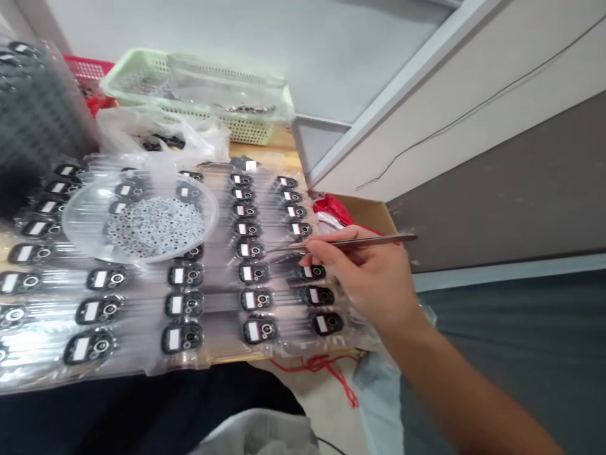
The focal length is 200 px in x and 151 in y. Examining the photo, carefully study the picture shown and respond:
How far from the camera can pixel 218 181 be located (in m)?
0.255

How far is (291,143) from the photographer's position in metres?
0.540

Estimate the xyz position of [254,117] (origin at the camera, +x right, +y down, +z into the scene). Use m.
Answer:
(-0.092, -0.283, 0.372)

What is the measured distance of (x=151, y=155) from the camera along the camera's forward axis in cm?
26.2

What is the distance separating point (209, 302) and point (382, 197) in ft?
3.535

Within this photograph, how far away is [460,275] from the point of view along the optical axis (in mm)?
876

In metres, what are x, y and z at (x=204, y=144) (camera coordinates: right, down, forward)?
(-0.165, -0.191, 0.307)

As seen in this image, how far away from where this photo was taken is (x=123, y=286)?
149 millimetres

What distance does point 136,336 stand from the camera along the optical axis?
0.137 m

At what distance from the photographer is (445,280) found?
86.4 centimetres

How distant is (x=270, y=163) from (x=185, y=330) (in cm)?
41.1

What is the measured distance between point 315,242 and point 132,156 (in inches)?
12.68

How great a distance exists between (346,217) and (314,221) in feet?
2.045

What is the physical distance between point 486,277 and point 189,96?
103.4cm

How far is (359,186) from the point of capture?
40.63 inches

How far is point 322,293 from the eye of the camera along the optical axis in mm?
239

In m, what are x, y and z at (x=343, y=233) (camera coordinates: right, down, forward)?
(0.032, 0.007, 0.191)
